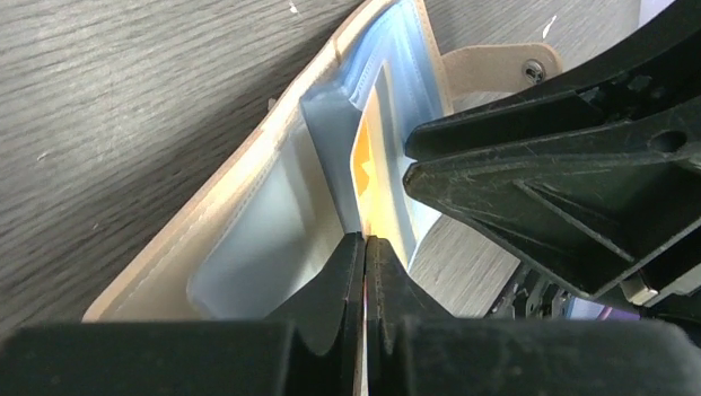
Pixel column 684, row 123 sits 5 inches from the camera.
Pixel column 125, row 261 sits 5 inches from the camera.
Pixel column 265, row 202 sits 5 inches from the camera.
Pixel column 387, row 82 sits 7 inches from the camera.
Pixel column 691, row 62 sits 6 inches from the camera.
